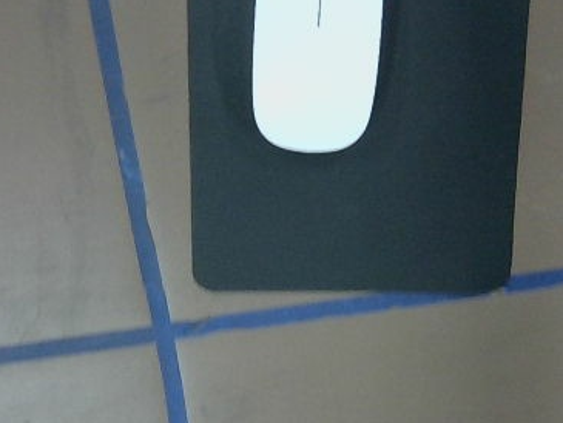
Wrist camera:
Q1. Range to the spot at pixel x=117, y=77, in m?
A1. roughly 0.357 m

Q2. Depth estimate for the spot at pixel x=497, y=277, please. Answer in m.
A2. roughly 0.374 m

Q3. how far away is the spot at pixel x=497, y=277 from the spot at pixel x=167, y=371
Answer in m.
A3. roughly 0.182 m

